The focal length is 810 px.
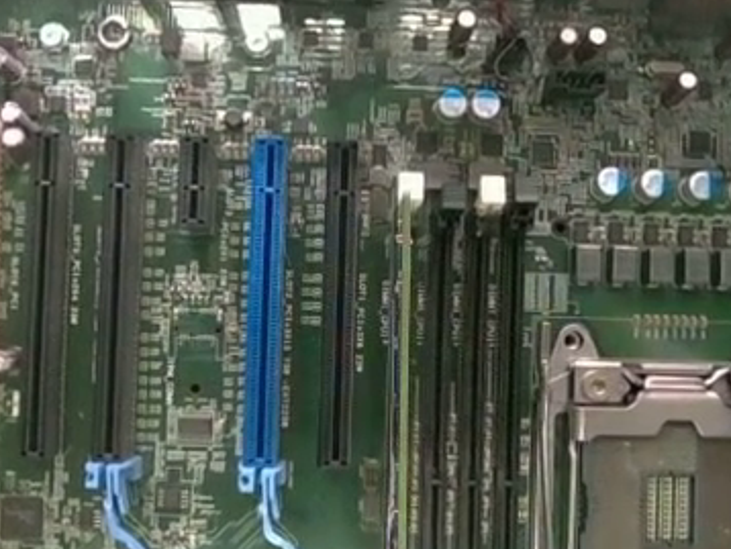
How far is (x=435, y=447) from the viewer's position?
0.738 feet

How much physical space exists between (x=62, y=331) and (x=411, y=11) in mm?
135

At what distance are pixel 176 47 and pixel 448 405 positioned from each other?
128 millimetres

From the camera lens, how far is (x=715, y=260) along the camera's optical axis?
23.0 centimetres

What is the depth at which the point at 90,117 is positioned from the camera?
0.231 m

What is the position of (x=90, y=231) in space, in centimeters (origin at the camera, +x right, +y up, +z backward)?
(-7.8, 1.2, -22.8)

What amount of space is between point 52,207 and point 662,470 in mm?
186

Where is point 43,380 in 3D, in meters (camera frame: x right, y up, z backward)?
(-0.087, -0.029, -0.216)

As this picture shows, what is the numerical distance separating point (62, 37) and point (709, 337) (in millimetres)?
205

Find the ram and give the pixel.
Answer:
(403, 380)

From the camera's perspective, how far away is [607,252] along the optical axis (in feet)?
0.758

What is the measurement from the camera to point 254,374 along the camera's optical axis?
0.219m

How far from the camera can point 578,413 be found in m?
0.223

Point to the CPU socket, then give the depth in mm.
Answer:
[666,492], 225 mm

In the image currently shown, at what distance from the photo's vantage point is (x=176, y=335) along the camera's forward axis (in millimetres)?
226

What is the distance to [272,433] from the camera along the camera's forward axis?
8.58 inches
